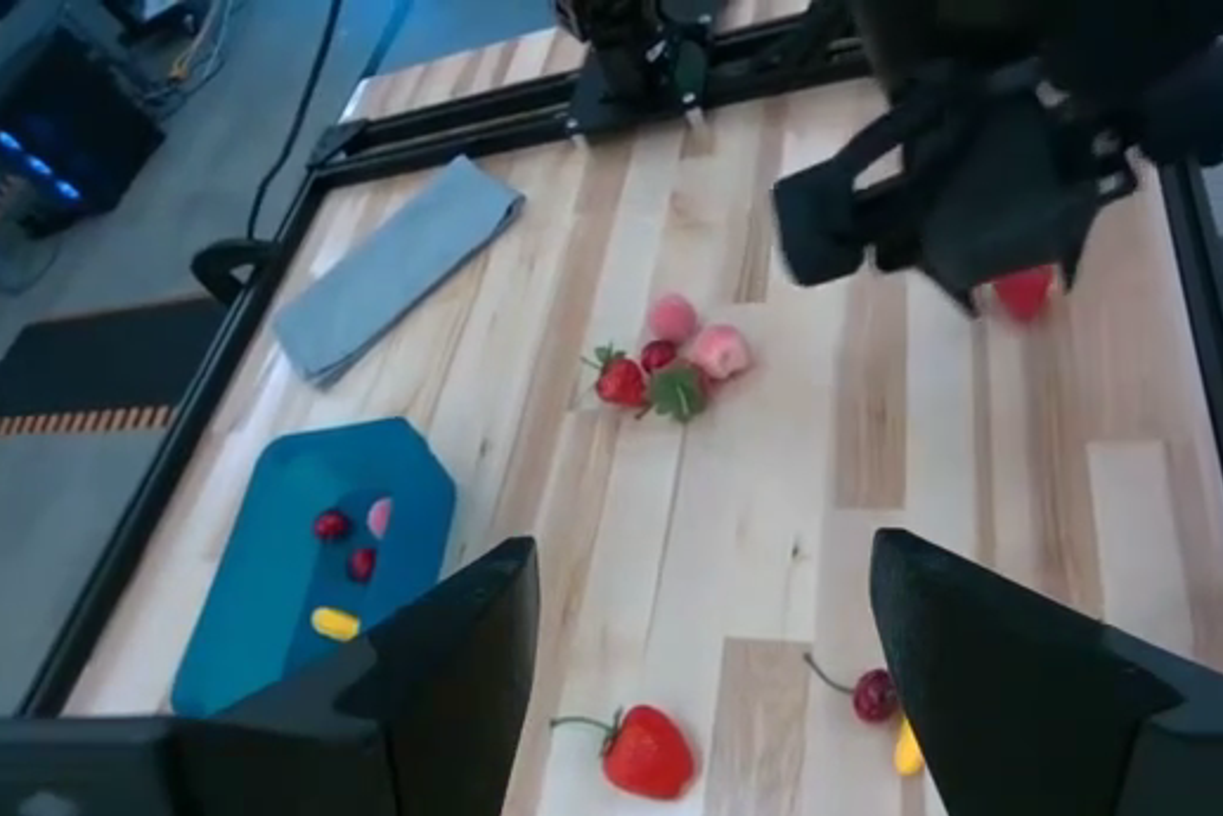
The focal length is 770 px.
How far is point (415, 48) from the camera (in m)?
2.839
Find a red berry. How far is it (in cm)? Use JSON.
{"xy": [329, 528], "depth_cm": 52.8}
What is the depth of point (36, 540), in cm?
214.1
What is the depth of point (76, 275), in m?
2.919
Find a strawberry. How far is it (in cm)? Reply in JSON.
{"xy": [646, 753], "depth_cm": 36.2}
